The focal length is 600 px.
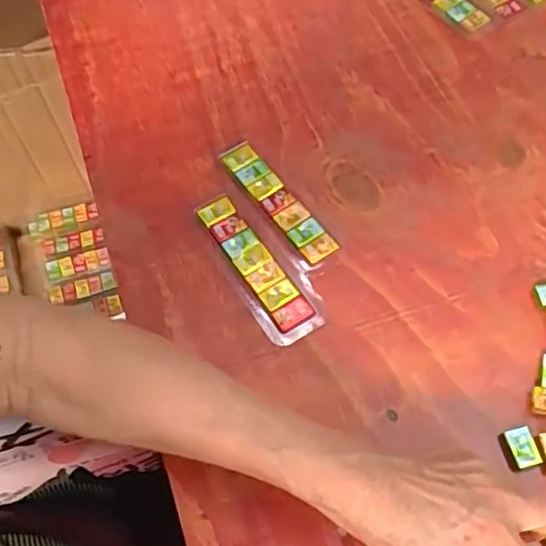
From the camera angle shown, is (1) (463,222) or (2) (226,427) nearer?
(2) (226,427)

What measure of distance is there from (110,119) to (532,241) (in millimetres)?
352

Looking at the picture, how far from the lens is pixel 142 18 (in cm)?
59.1

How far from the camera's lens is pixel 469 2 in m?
0.568

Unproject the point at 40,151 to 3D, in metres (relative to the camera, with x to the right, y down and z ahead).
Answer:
(-0.292, -0.150, 0.794)

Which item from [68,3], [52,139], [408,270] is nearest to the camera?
[408,270]

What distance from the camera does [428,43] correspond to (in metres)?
0.556

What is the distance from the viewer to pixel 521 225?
0.456 m

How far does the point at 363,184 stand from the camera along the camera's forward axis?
48.1 centimetres

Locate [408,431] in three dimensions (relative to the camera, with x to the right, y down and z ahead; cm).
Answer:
(8.8, 10.3, 38.1)

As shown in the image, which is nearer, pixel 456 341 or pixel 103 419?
pixel 103 419

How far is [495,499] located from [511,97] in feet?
1.168

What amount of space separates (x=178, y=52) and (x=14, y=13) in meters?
0.624

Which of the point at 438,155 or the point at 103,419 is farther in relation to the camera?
the point at 438,155

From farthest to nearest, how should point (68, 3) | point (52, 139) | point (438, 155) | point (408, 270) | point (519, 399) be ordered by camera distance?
point (52, 139)
point (68, 3)
point (438, 155)
point (408, 270)
point (519, 399)

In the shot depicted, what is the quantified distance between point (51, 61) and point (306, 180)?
1.197 feet

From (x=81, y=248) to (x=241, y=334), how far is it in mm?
491

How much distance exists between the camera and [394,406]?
1.277ft

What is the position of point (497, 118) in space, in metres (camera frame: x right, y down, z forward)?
(0.188, -0.127, 0.509)

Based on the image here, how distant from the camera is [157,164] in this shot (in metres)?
0.493

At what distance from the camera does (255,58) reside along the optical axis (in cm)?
55.1

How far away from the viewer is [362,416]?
0.386 meters

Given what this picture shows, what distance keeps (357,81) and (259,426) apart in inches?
13.43
